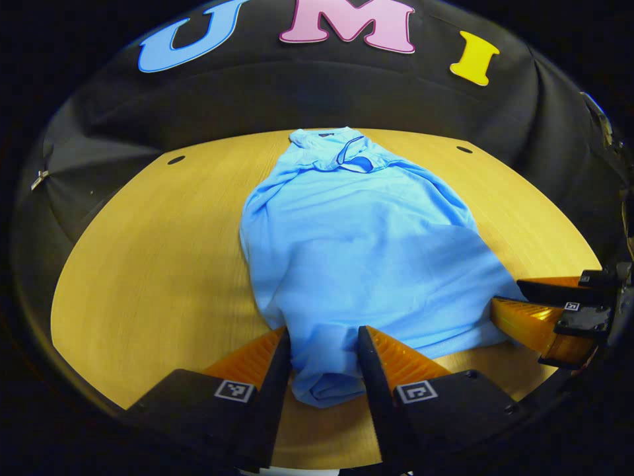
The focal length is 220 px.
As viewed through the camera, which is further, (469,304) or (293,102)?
(293,102)

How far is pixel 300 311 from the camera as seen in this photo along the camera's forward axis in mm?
142

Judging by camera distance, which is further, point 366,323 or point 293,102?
point 293,102

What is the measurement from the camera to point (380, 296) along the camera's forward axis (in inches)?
6.21

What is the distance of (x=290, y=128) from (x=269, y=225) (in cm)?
47.2

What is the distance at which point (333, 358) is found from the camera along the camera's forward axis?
11.0 centimetres

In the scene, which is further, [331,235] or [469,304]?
[331,235]

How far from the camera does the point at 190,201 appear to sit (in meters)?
0.291

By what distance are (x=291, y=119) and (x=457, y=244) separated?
0.557m

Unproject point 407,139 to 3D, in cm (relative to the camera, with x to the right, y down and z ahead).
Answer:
(23.8, -30.5, 48.6)

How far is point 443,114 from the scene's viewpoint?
48.1 cm

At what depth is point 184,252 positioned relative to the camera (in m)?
0.213

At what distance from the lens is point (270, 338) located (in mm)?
119

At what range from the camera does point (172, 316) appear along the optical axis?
155 millimetres

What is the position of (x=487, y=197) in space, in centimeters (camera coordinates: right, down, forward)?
(29.9, -8.5, 28.3)

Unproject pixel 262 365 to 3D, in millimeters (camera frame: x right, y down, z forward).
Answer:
(-29, 72, 87)

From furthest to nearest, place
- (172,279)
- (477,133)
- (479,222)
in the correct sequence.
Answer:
(477,133), (479,222), (172,279)

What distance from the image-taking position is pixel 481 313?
13.5 centimetres

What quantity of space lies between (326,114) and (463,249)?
0.540 meters

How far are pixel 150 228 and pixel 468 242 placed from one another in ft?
1.375

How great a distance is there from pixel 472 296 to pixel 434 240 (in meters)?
0.078

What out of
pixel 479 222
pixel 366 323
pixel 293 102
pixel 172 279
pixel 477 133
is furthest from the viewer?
pixel 477 133

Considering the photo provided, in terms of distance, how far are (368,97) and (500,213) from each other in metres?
0.472
